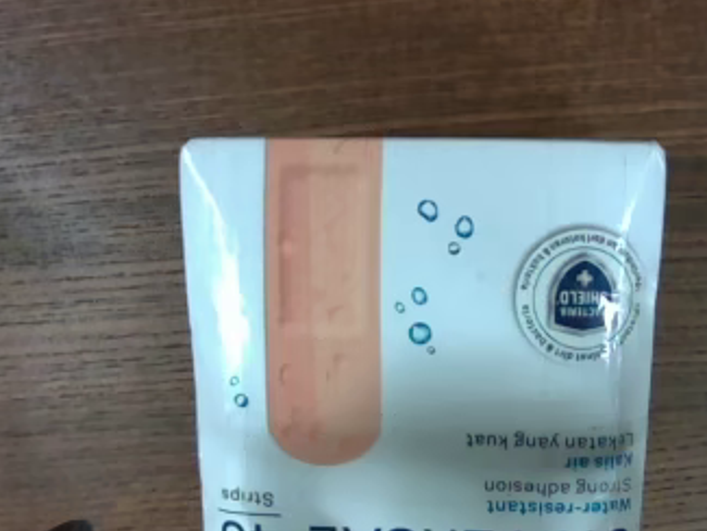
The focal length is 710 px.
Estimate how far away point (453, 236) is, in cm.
11.5
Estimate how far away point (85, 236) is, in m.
0.156
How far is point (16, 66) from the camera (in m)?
0.152
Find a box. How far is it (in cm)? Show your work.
Position in the image: (420, 390)
Edges: (196, 415), (647, 415)
Size in pixels = 647 - 196 = 451 px
Actual size ~ 7.8 cm
Distance from the camera = focal length * actual size / size in pixels = 710 * 7.8 / 451 = 12.3 cm
